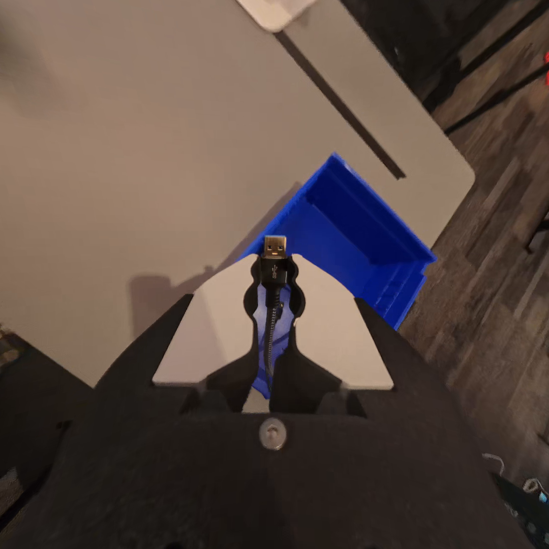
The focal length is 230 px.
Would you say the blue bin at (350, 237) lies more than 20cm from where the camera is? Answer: yes
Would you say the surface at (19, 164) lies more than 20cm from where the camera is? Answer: yes
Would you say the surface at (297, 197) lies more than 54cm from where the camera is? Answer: no
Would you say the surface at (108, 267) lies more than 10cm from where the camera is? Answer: yes
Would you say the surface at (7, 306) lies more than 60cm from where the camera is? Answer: no
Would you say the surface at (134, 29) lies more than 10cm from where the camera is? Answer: yes
